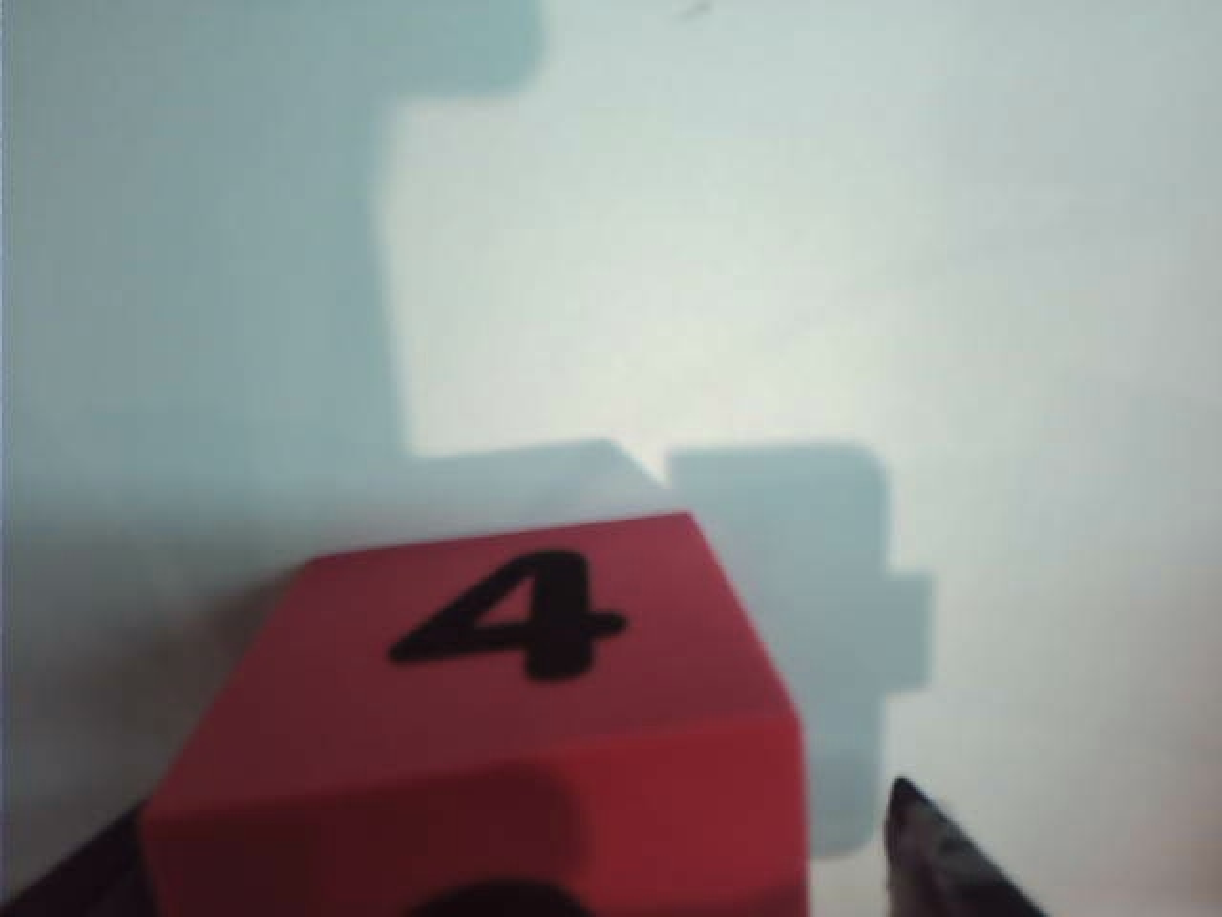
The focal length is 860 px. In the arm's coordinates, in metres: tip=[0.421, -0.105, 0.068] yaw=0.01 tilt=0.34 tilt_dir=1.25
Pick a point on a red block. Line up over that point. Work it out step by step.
Red block: at (541, 725)
Where the gripper would land: (539, 692)
Offset right in the image ≈ 0.000 m
Offset up in the image ≈ 0.020 m, after correcting for the viewing angle (in raw pixels, the point is below the landing spot)
Image right, in the arm's axes = (cos(yaw), sin(yaw)) = (cos(0.01), sin(0.01)) = (1.000, 0.010)
Image up, in the arm's axes = (-sin(yaw), cos(yaw)) = (-0.010, 1.000)
Move = offset right × image right + offset up × image up = 0.000 × (1.000, 0.010) + 0.020 × (-0.010, 1.000) = (0.000, 0.020) m
New position = tip + move = (0.421, -0.105) + (0.000, 0.020) = (0.421, -0.085) m
Length of the move = √(0.000² + 0.020²) = 0.02000 m
Lined up to begin with (within 0.02 m)? 0.02000 ≥ 0.02, so no
